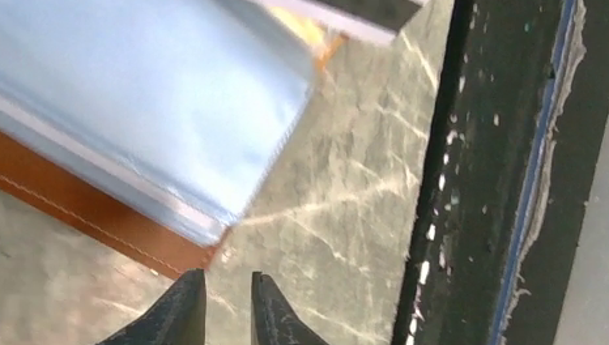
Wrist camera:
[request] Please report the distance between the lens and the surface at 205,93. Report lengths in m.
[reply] It's roughly 0.166 m from the lens.
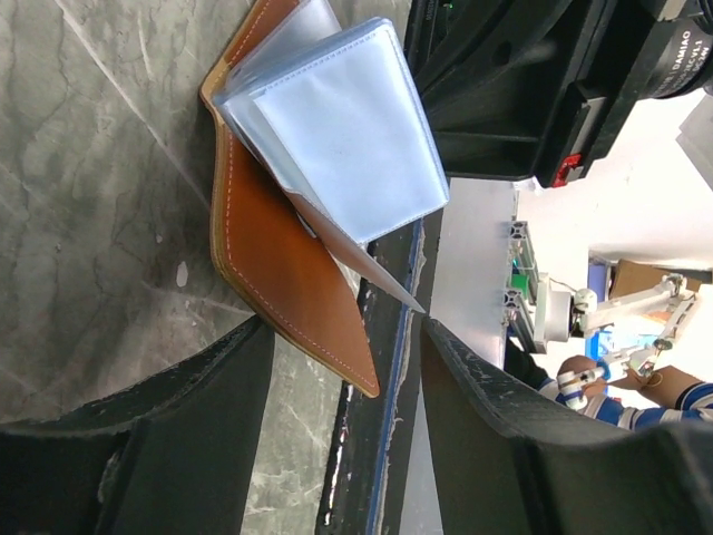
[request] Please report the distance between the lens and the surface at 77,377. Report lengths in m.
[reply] It's roughly 0.133 m from the lens.
